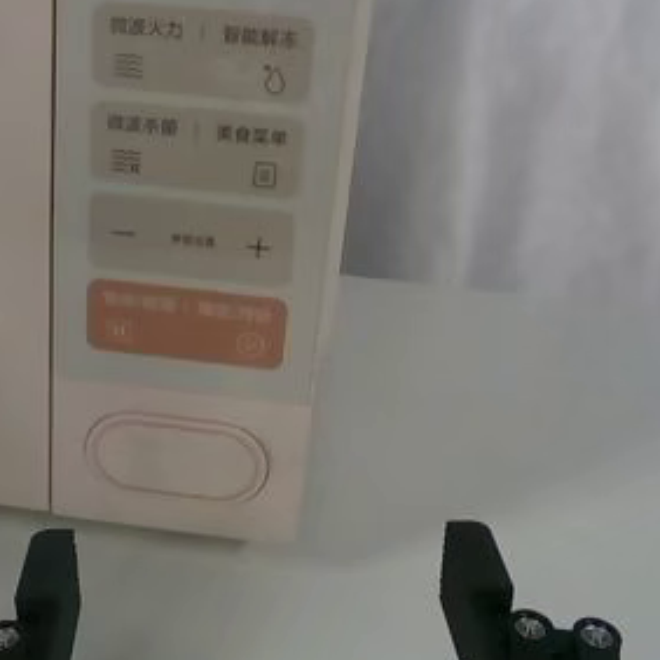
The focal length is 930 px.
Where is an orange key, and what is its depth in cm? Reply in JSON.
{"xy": [188, 324], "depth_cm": 27.0}
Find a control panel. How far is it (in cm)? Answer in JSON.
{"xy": [197, 99], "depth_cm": 24.7}
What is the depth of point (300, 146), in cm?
24.9
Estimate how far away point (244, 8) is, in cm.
23.8
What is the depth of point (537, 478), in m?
0.37
